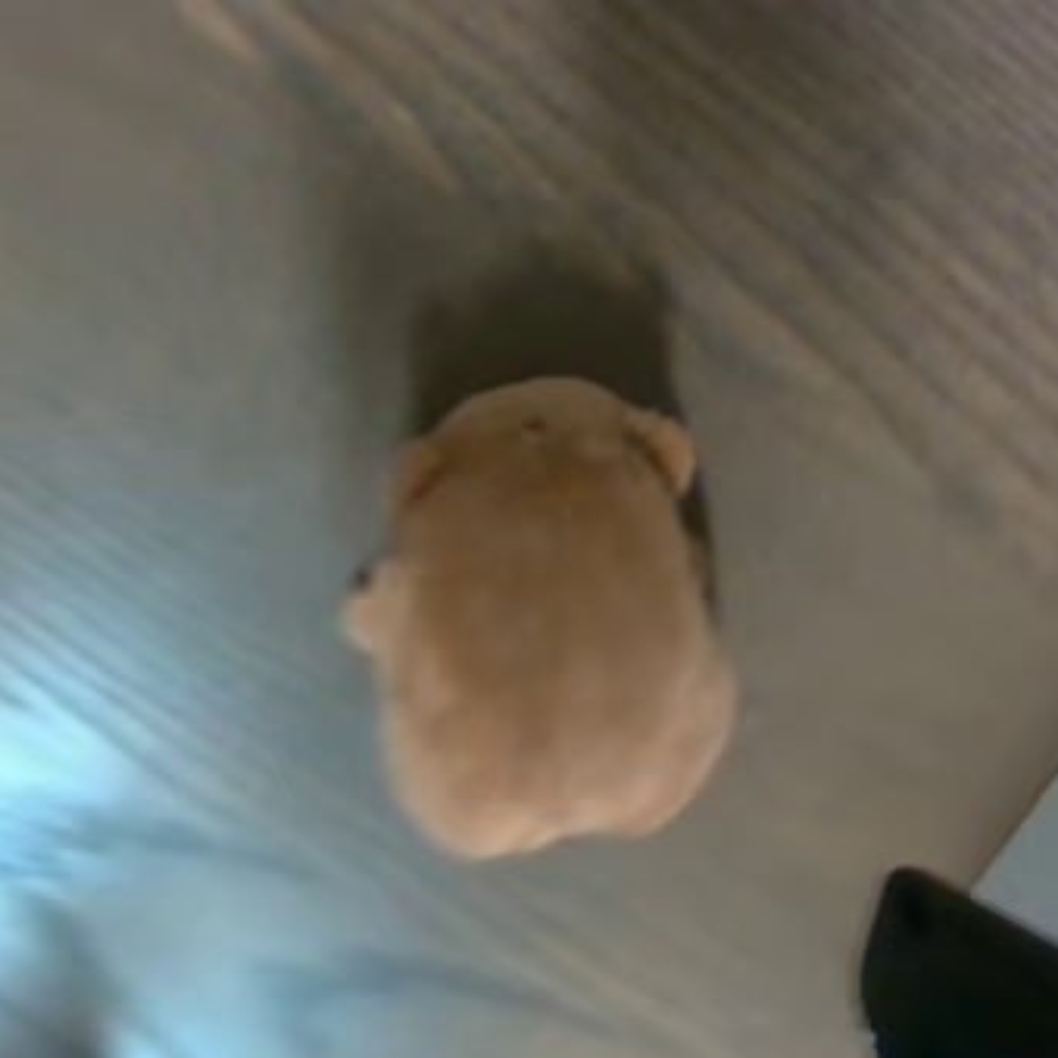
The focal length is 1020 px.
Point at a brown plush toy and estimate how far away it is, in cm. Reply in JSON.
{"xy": [529, 622], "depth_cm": 20.0}
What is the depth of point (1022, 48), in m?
0.281
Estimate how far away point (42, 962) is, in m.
0.284
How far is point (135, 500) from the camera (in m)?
0.273
